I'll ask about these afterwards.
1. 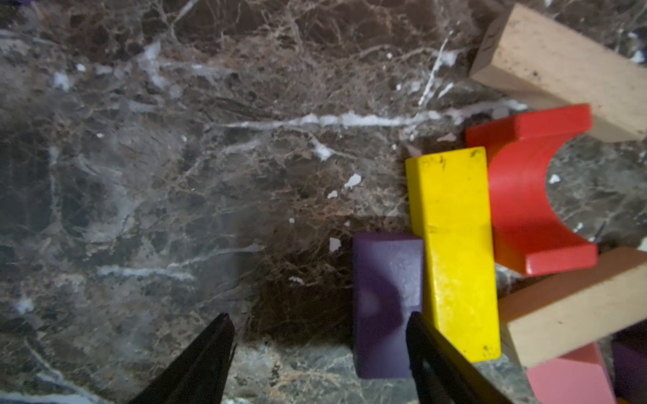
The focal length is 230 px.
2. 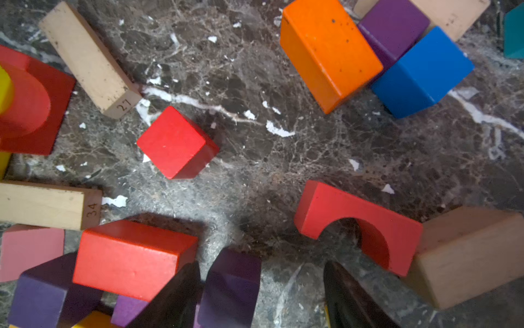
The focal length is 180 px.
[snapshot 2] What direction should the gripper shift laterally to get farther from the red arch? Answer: left
